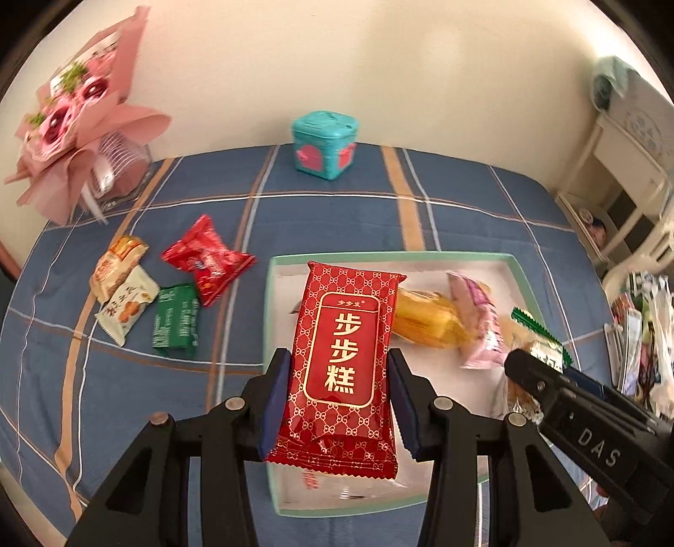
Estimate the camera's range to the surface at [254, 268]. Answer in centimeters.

~27.9 centimeters

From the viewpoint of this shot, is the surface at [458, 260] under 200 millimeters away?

Nope

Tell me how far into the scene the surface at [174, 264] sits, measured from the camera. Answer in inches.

~9.4 inches

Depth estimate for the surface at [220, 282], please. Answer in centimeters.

~25.4 centimeters

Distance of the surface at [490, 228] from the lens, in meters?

~0.335 meters

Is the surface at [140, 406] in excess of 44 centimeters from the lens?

Nope

